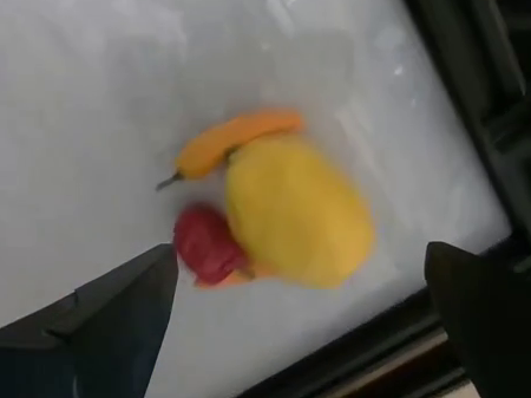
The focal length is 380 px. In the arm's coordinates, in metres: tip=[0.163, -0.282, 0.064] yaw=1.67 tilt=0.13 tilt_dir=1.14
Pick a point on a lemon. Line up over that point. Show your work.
Lemon: pixel (296, 211)
Going straight down, the gripper lands at: (280, 204)
Offset right in the image ≈ 0.006 m
Offset up in the image ≈ -0.003 m
Image right, in the arm's axes = (cos(yaw), sin(yaw)) = (cos(1.67), sin(1.67)) = (-0.099, 0.995)
Image up, in the arm's axes = (-sin(yaw), cos(yaw)) = (-0.995, -0.099)
Move = offset right × image right + offset up × image up = 0.006 × (-0.099, 0.995) + (-0.003) × (-0.995, -0.099) = (0.002, 0.006) m
New position = tip + move = (0.163, -0.282) + (0.002, 0.006) = (0.165, -0.276) m
Distance to move = √(0.002² + 0.006²) = 0.006 m
Lined up already (within 0.02 m)? 0.006 < 0.02, so yes
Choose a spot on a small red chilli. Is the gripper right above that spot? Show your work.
Small red chilli: pixel (208, 243)
Going straight down, the gripper lands at: (280, 204)
Offset right in the image ≈ -0.028 m
Offset up in the image ≈ -0.030 m
Image right, in the arm's axes = (cos(yaw), sin(yaw)) = (cos(1.67), sin(1.67)) = (-0.099, 0.995)
Image up, in the arm's axes = (-sin(yaw), cos(yaw)) = (-0.995, -0.099)
Move = offset right × image right + offset up × image up = -0.028 × (-0.099, 0.995) + (-0.030) × (-0.995, -0.099) = (0.033, -0.025) m
New position = tip + move = (0.163, -0.282) + (0.033, -0.025) = (0.196, -0.307) m
Distance to move = √(0.033² + (-0.025)²) = 0.041 m
Lined up (within 0.02 m)? 0.041 ≥ 0.02, so no
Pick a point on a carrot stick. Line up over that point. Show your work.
Carrot stick: pixel (236, 136)
Going straight down, the gripper lands at: (280, 204)
Offset right in the image ≈ -0.014 m
Offset up in the image ≈ 0.019 m
Image right, in the arm's axes = (cos(yaw), sin(yaw)) = (cos(1.67), sin(1.67)) = (-0.099, 0.995)
Image up, in the arm's axes = (-sin(yaw), cos(yaw)) = (-0.995, -0.099)
Move = offset right × image right + offset up × image up = -0.014 × (-0.099, 0.995) + 0.019 × (-0.995, -0.099) = (-0.018, -0.016) m
New position = tip + move = (0.163, -0.282) + (-0.018, -0.016) = (0.145, -0.298) m
Distance to move = √((-0.018)² + (-0.016)²) = 0.024 m
Lined up already (within 0.02 m)? 0.024 ≥ 0.02, so no
